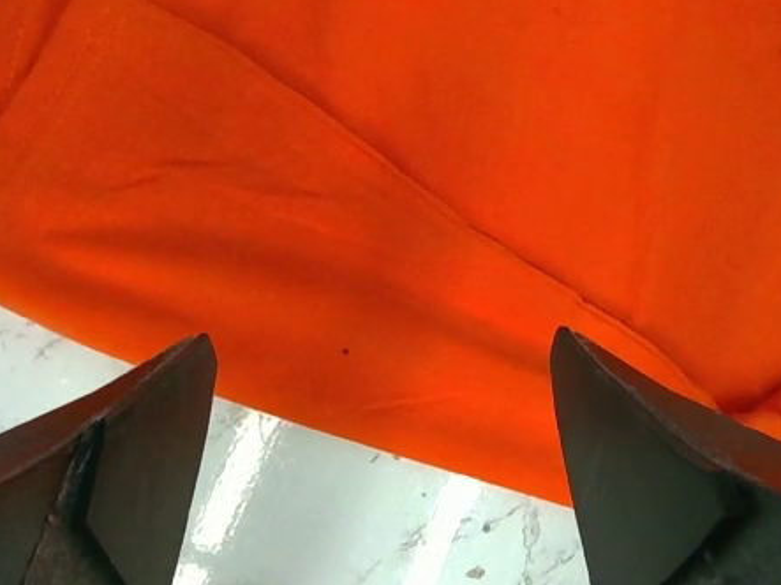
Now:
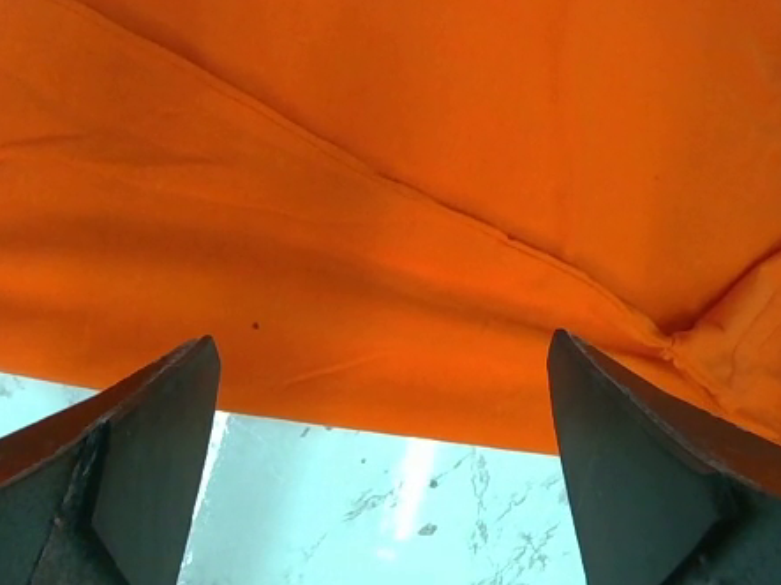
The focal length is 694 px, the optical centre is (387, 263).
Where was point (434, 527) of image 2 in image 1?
[482, 571]
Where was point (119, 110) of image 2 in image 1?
[257, 144]
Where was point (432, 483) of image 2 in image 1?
[485, 527]
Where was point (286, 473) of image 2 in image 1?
[353, 494]
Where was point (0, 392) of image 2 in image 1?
hidden
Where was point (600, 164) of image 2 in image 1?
[675, 242]
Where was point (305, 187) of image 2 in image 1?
[405, 231]
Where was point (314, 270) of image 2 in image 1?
[404, 307]
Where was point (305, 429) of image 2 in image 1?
[375, 455]
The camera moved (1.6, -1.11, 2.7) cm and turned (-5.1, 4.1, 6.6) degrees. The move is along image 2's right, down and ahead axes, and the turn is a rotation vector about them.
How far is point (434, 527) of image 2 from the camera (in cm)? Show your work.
In image 1: (482, 571)
Lens distortion: small
Without the rotation = (482, 571) rotated by (5.1, -4.1, -6.6) degrees = (459, 488)
Parallax in y = 488 - 527 = -39 px
Pixels from centre = 488 - 263 = 225 px
Depth = (focal length * move down - pixels from centre * move ahead) / parallax = (694 * (-1.11) - 225 * 2.7) / (-39) = (-770.34 - 607.5) / (-39) = -1377.84 / (-39) = 35.3 cm
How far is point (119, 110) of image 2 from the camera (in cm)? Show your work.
In image 1: (257, 144)
Lens distortion: small
Without the rotation = (257, 144) rotated by (5.1, -4.1, -6.6) degrees = (185, 96)
Parallax in x = 185 - 119 = 66 px
Pixels from centre = 185 - 387 = -202 px
Depth = (focal length * move right - pixels from centre * move ahead) / parallax = (694 * 1.6 - (-202) * 2.7) / 66 = (1110.4 - (-545.4)) / 66 = 1655.8 / 66 = 25.1 cm
